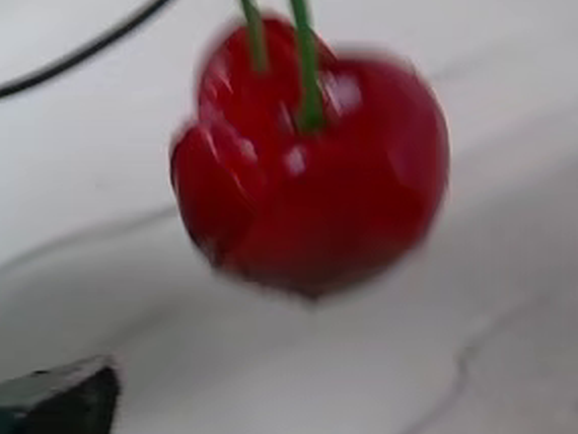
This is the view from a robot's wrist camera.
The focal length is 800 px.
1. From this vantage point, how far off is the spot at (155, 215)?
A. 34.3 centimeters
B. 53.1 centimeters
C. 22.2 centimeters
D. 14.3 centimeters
A. 34.3 centimeters
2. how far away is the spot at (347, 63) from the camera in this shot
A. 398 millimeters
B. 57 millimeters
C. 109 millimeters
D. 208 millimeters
C. 109 millimeters
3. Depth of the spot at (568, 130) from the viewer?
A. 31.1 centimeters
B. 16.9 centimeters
A. 31.1 centimeters
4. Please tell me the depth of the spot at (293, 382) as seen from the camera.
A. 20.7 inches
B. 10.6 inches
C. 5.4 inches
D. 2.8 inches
B. 10.6 inches
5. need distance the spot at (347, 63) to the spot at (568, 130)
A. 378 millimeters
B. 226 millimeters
B. 226 millimeters
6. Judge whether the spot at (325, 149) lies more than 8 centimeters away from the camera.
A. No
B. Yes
B. Yes
